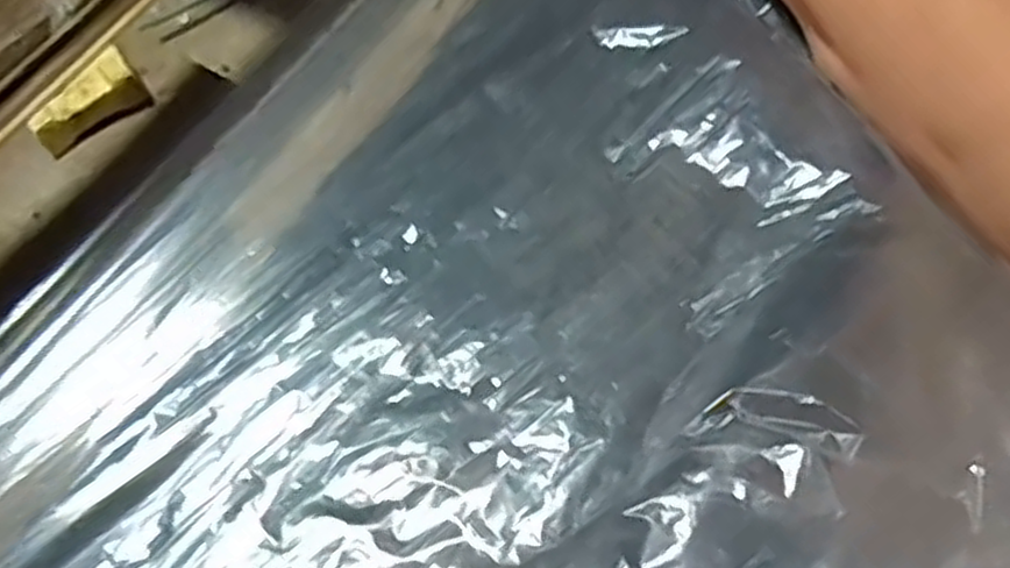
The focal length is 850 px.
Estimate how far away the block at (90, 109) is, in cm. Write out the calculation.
Endpoints: (40, 143), (136, 70)
Physical span ≈ 5.1 cm
Apparent span = √((136 − 40)² + (143 − 70)²) = 121 px
Depth = focal length × physical span / apparent span = 850 × 5.1 / 121 = 35.8 cm
